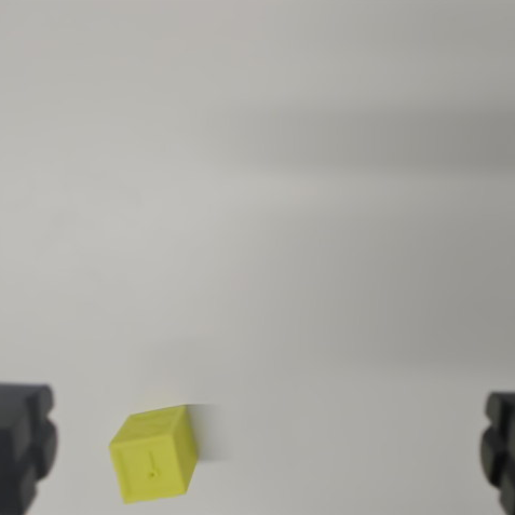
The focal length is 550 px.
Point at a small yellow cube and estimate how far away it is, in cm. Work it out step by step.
Location: (154, 455)
Opposite edges: (113, 463), (197, 446)
Apparent span = √((197 − 113)² + (463 − 446)²) = 86 px
True span ≈ 7.6 cm
Distance from the camera = focal length × true span / apparent span = 550 × 7.6 / 86 = 48.6 cm
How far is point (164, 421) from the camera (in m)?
0.47
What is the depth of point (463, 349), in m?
0.48
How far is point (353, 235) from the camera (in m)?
0.46
